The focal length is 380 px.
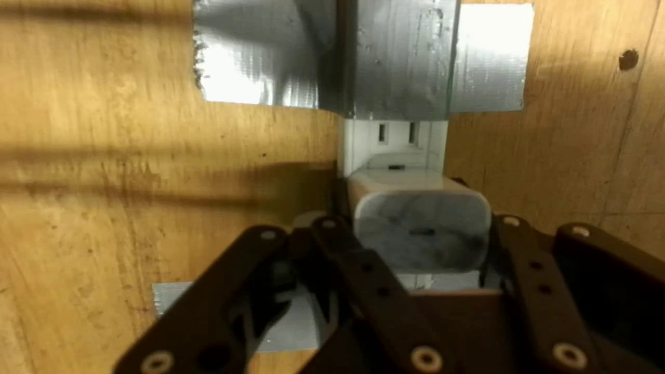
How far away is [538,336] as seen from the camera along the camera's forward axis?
0.07 m

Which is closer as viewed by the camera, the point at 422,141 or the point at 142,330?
the point at 422,141

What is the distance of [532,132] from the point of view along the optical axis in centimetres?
19.2

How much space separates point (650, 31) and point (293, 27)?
0.563ft

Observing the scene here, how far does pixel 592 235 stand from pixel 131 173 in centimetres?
18.3

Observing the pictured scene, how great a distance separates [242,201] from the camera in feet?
0.60

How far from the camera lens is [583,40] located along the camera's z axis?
18.2 cm

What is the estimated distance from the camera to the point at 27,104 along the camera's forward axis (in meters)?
0.16

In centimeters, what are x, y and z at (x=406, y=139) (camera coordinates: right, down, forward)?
(3.0, -2.1, 15.8)

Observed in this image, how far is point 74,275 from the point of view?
0.18 m

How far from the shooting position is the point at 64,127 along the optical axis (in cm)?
16.5

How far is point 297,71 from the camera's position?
0.555 ft

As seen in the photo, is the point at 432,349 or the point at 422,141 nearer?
the point at 432,349

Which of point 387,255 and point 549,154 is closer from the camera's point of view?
point 387,255

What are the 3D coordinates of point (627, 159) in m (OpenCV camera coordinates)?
(0.155, -0.016, 0.202)

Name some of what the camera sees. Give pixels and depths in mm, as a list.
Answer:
- bare outlet [398,136]: 157 mm
- charger [420,221]: 134 mm

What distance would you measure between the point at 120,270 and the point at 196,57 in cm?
11.0

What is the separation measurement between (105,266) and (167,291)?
0.03 meters
